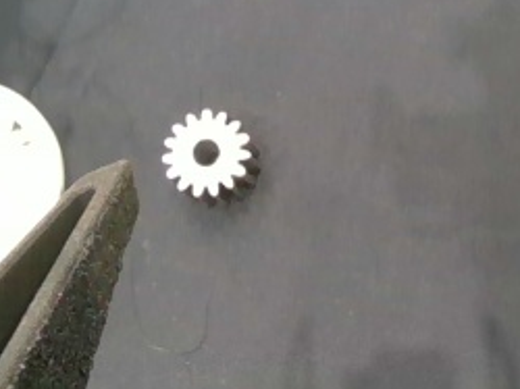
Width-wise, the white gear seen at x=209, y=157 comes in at 4.7 cm.
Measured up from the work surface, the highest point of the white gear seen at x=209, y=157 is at 2.8 cm.
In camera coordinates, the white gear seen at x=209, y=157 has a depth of 39.5 cm.
